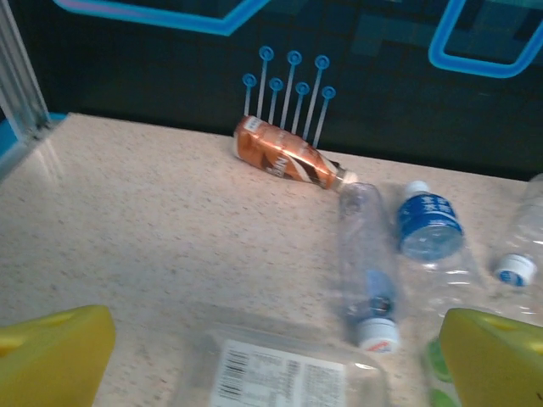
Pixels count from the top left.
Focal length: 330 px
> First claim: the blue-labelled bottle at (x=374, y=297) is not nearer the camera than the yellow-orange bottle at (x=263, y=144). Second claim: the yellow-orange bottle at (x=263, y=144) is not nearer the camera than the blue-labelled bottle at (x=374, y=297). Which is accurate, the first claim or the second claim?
the second claim
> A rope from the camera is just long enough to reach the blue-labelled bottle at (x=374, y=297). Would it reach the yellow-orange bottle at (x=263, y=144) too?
no
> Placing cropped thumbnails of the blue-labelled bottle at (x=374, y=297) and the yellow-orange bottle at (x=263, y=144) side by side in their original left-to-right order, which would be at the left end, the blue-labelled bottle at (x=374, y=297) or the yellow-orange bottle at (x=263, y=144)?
the yellow-orange bottle
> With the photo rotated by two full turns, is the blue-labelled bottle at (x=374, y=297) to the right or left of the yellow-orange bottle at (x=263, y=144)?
right
